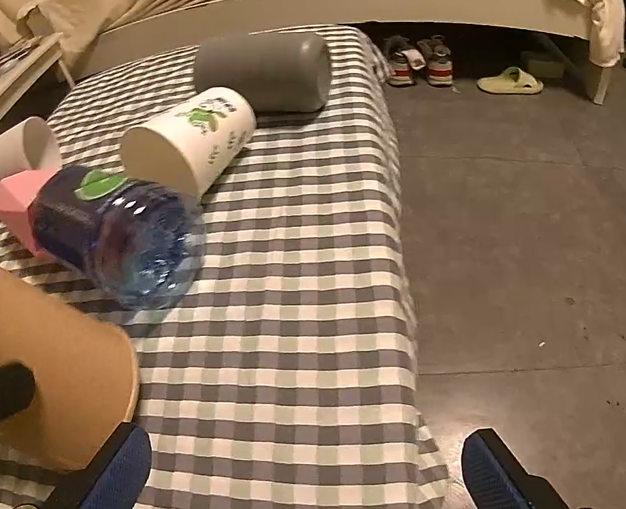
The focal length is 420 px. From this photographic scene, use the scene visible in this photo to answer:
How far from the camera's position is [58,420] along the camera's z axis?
143 mm

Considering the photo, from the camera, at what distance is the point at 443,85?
4.156ft

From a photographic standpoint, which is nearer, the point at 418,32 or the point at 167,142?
the point at 167,142

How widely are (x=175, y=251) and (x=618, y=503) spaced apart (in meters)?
0.778

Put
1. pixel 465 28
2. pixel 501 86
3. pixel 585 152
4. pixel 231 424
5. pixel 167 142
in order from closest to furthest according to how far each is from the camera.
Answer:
pixel 231 424, pixel 167 142, pixel 585 152, pixel 501 86, pixel 465 28

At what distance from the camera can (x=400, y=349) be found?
7.87 inches

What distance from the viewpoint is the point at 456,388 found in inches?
26.61

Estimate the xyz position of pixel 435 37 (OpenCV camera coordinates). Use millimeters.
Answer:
(408, -743, 1244)

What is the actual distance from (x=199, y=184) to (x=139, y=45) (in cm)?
120.1

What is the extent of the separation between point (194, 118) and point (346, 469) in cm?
22.1

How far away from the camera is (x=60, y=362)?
14.9 cm

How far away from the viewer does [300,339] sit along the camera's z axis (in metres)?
0.210

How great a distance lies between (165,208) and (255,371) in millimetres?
96

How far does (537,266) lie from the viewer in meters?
0.808

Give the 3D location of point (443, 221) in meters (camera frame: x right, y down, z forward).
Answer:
(0.292, -0.078, 0.914)

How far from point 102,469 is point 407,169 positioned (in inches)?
40.88

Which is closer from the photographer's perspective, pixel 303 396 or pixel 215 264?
pixel 303 396

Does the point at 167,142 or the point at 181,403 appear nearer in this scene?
the point at 181,403

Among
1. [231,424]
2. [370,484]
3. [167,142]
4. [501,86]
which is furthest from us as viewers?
[501,86]

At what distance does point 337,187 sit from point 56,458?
0.228 m

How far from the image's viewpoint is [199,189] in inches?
9.98

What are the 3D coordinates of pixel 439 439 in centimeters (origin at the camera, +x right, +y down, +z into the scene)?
(21.2, 30.0, 62.5)

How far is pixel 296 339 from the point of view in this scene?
0.210m
